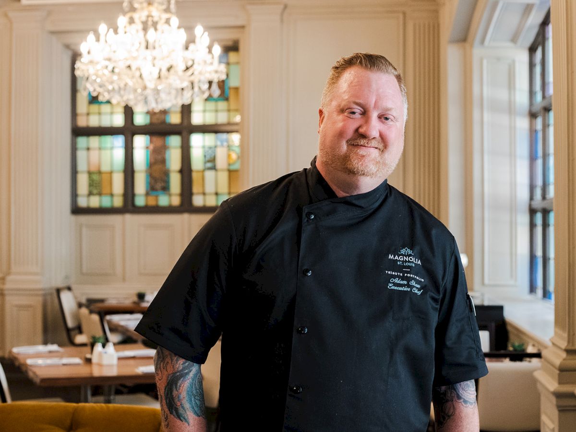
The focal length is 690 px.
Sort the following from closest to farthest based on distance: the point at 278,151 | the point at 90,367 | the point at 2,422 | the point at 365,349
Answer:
1. the point at 365,349
2. the point at 2,422
3. the point at 90,367
4. the point at 278,151

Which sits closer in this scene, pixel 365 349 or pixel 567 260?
pixel 365 349

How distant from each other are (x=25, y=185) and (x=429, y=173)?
15.4 ft

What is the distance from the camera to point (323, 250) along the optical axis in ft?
5.12

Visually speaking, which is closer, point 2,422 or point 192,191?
point 2,422

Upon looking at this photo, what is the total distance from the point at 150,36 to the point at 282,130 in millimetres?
2019

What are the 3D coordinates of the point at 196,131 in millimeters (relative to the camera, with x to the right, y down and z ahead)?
(-1135, -1045, 8555)

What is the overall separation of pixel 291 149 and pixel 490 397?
177 inches

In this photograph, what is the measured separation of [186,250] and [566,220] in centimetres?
187

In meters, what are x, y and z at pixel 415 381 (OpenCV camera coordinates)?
(0.29, 0.38, 1.58)

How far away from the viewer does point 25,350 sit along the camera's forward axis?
535 centimetres

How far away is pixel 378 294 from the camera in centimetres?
156

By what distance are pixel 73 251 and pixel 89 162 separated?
1141 millimetres

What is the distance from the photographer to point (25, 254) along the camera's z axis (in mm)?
8156

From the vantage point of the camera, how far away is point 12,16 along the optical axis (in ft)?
26.6

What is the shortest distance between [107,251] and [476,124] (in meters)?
4.74

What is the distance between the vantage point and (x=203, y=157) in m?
8.57

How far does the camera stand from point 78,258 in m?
8.64

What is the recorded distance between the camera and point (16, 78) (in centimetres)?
813

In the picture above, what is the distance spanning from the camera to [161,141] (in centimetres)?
865

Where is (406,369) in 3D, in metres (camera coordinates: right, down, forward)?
(0.27, 0.35, 1.56)

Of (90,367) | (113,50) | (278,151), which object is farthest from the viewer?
(278,151)

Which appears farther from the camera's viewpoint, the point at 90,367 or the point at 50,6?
the point at 50,6
